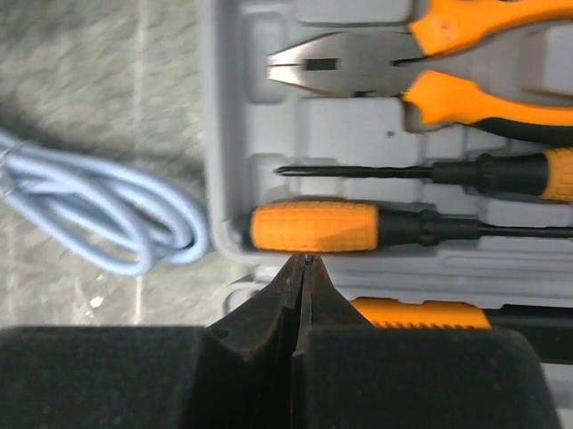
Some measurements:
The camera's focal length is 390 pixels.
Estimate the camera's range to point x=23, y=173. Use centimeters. 18.8 cm
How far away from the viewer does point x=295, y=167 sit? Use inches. 6.8 in
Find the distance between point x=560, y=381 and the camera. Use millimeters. 176 mm
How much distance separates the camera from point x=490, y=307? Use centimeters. 16.1 cm
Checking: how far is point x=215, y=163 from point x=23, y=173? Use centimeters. 9.1 cm
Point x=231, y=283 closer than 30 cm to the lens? yes
